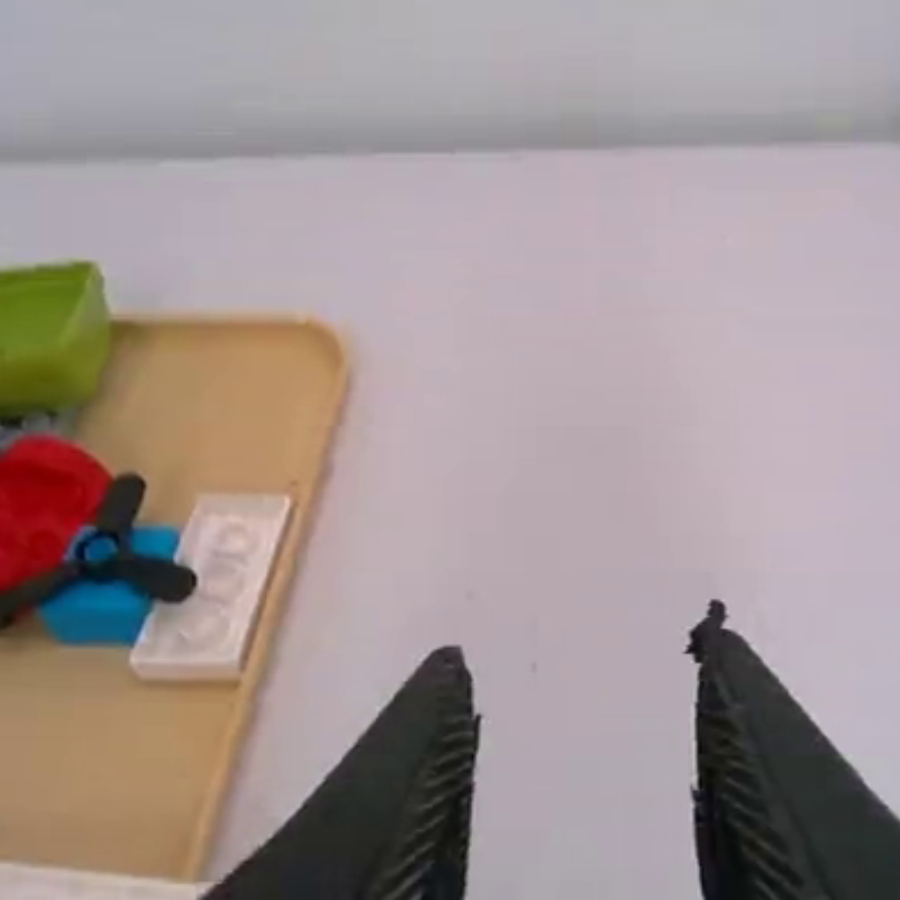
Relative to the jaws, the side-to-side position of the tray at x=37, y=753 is 6 inches left.
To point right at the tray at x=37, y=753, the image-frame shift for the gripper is down.
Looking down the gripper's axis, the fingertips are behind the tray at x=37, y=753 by 4 inches.
